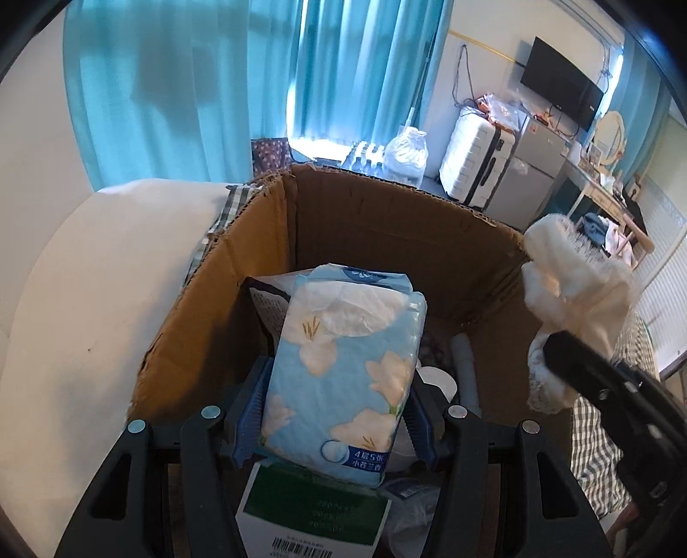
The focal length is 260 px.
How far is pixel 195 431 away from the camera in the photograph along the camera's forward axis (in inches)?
2.50

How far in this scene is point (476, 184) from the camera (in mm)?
1341

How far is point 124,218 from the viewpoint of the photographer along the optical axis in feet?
1.017

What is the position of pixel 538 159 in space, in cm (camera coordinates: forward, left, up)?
(107.5, -124.2, 81.1)

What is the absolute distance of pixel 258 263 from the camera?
17.7 centimetres

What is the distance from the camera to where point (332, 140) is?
1.745 meters

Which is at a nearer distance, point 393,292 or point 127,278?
point 393,292

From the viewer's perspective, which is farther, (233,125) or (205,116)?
(233,125)

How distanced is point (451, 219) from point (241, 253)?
14.5cm

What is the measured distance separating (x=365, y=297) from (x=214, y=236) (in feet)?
0.297

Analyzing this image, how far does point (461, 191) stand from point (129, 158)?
1.655m

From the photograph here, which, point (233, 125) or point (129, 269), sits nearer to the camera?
point (129, 269)

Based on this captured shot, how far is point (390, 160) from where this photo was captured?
1.263m

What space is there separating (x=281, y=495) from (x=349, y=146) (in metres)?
1.992

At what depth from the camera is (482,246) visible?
0.180 m

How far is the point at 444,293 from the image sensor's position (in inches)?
9.33

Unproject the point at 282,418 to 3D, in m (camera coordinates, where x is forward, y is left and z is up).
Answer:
(0.084, 0.018, -0.044)

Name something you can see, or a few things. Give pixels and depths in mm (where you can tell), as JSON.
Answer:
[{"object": "blue tissue pack", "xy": [344, 378], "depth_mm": 81}, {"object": "white round container", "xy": [438, 378], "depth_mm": 163}, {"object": "cloth", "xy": [576, 279]}, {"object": "white rounded cushion", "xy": [86, 301]}, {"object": "open cardboard box", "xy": [387, 223], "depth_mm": 193}]
